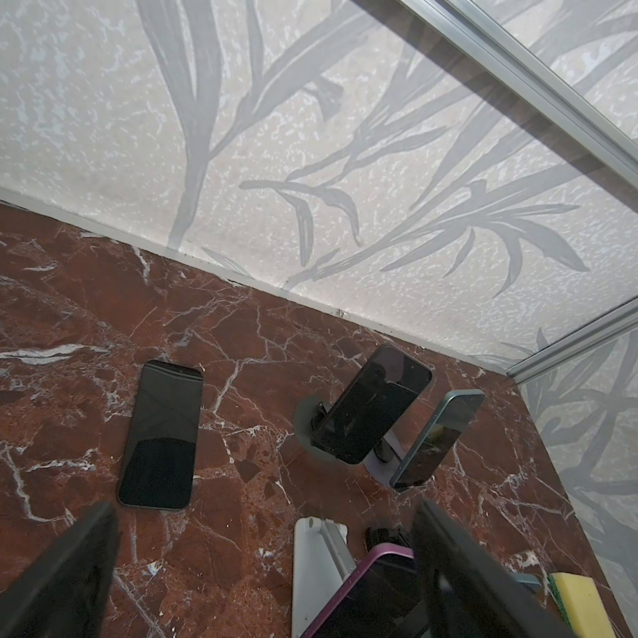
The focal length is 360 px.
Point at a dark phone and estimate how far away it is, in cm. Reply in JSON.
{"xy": [156, 481], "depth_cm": 35.4}
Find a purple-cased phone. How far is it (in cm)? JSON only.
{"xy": [386, 550], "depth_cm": 27.1}
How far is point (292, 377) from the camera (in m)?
0.515
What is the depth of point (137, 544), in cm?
32.6
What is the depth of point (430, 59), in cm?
39.0
